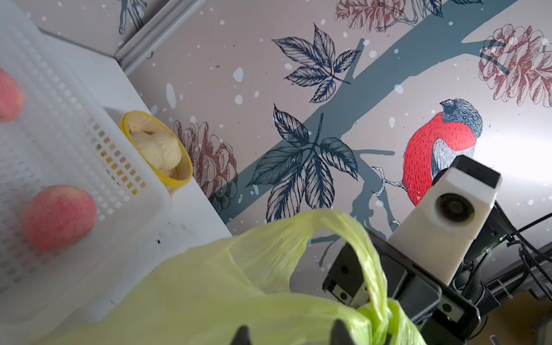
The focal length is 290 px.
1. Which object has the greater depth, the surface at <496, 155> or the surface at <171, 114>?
surface at <171, 114>
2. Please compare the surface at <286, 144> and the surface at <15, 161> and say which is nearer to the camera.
surface at <15, 161>
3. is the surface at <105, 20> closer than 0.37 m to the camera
No.
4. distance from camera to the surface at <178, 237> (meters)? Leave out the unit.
0.560
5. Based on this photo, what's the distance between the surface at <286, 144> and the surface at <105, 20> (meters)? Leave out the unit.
0.523
